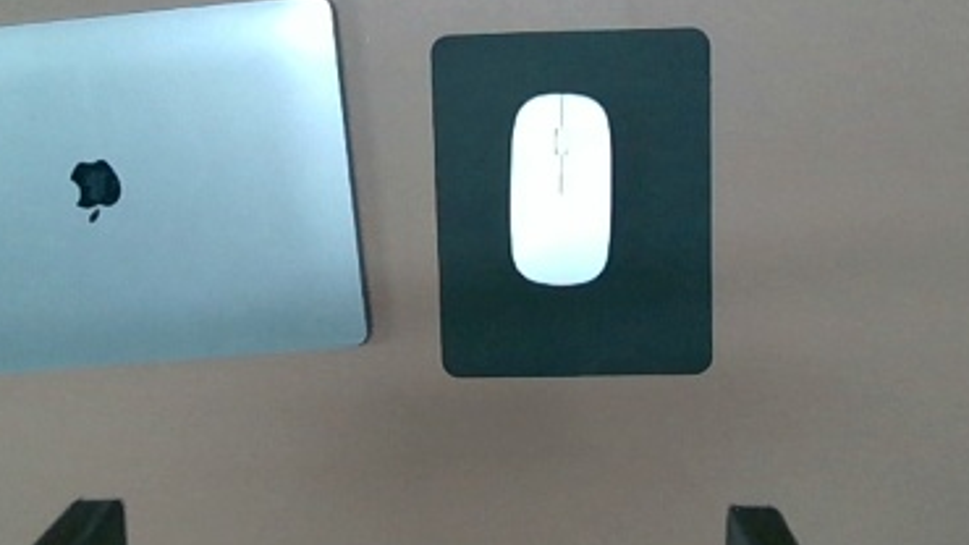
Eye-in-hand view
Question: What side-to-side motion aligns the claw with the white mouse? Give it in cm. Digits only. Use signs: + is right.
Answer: +5.2

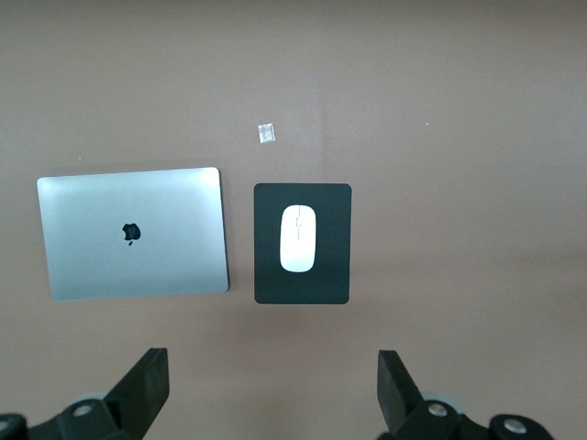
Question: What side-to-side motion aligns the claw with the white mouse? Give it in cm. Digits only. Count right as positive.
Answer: +1.3

